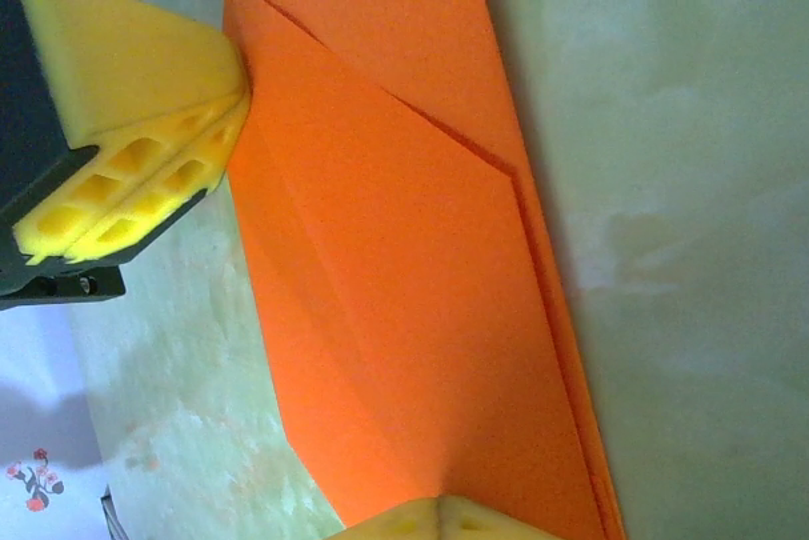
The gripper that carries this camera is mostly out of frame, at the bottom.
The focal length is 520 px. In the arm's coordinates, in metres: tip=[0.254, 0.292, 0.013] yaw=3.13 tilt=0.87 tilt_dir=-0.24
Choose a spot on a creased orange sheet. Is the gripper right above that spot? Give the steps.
Creased orange sheet: at (424, 360)
Going straight down, the gripper lands at: (453, 516)
Offset right in the image ~ -0.005 m
Offset up in the image ~ 0.029 m
Image right, in the arm's axes = (cos(yaw), sin(yaw)) = (cos(3.13), sin(3.13)) = (-1.000, 0.012)
Image up, in the arm's axes = (-sin(yaw), cos(yaw)) = (-0.012, -1.000)
Move = offset right * image right + offset up * image up = -0.005 * (-1.000, 0.012) + 0.029 * (-0.012, -1.000) = (0.005, -0.029) m
Target = tip + move = (0.254, 0.292) + (0.005, -0.029) = (0.259, 0.263) m
Distance to move = sqrt(0.005**2 + (-0.029)**2) = 0.029 m
Lined up (within 0.02 m)? 0.029 >= 0.02, so no
